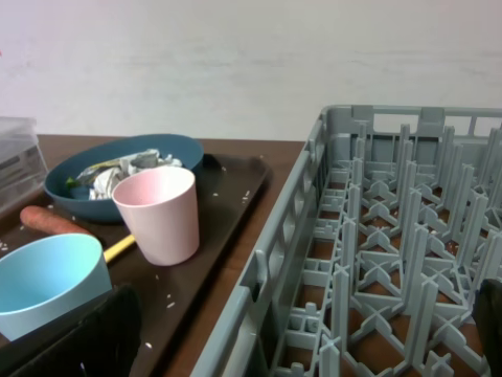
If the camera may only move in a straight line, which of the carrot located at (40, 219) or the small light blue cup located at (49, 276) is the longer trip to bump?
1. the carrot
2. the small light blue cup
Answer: 1.
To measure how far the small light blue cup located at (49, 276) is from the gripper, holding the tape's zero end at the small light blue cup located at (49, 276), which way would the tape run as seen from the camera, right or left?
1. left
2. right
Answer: 2.
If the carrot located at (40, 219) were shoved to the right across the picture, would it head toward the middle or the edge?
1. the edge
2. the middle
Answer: 2.
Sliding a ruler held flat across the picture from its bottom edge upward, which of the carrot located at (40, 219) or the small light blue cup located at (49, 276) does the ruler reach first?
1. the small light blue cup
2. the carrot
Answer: 1.
